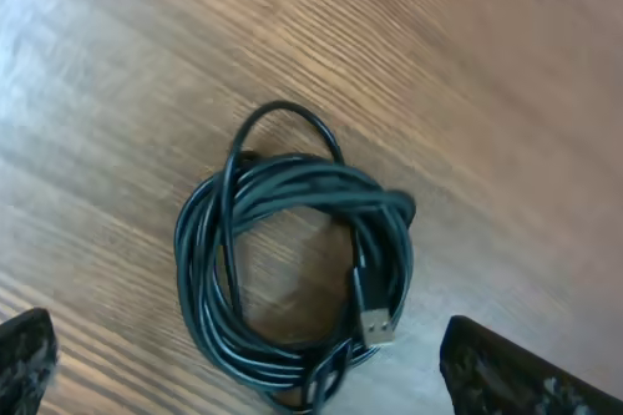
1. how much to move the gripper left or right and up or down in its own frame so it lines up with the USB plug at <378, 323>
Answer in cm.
Move the gripper 4.8 centimetres to the right and 3.9 centimetres down.
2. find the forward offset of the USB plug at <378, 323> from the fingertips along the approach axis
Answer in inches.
1.7 inches in the pointing direction.
